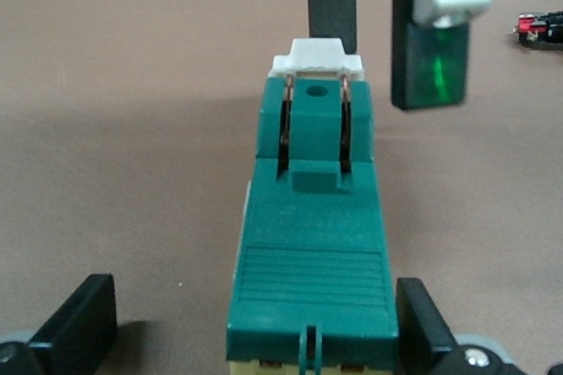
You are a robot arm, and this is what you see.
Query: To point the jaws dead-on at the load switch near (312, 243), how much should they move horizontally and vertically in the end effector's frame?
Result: right by 0.018 meters, up by 0.030 meters
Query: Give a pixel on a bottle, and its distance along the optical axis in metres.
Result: not in the image
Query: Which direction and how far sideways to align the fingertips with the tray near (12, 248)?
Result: no tray visible
